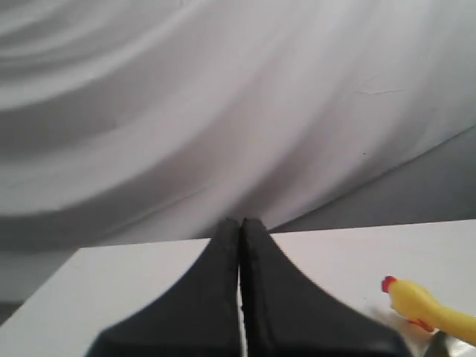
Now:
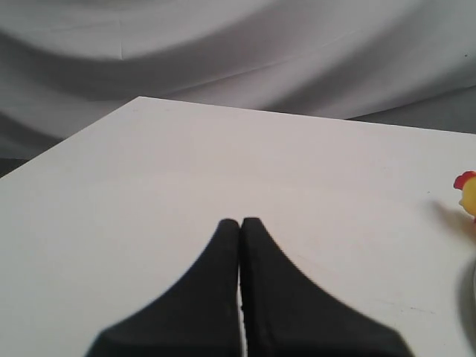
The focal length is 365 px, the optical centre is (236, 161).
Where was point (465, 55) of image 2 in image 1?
[366, 154]
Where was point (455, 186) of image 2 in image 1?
[383, 290]
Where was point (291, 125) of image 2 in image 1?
hidden
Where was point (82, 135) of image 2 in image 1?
[22, 310]
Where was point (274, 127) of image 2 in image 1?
hidden
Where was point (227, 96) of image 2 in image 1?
[170, 223]
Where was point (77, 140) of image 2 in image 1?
[17, 317]
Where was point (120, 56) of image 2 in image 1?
[56, 207]
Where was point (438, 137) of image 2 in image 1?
[362, 236]
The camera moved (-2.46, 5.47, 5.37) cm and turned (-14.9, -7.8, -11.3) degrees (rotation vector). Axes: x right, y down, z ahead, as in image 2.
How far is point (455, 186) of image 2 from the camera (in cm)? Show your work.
Same point in image 1: (383, 290)
Lens distortion: small
Corrected for the turn = (383, 290) rotated by (14.9, 7.8, 11.3) degrees = (413, 226)
Parallax in x = 413 − 455 = -42 px
Pixels from centre = 413 − 236 = 177 px
Depth = (focal length × move right − pixels from centre × move ahead) ÷ parallax = (365 × (-2.46) − 177 × 5.37) ÷ (-42) = (-897.9 − 950.49) ÷ (-42) = -1848.39 ÷ (-42) = 44.0 cm
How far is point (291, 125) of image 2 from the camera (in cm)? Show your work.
Same point in image 1: hidden, so can't triangulate
Depth ≈ 67.9 cm
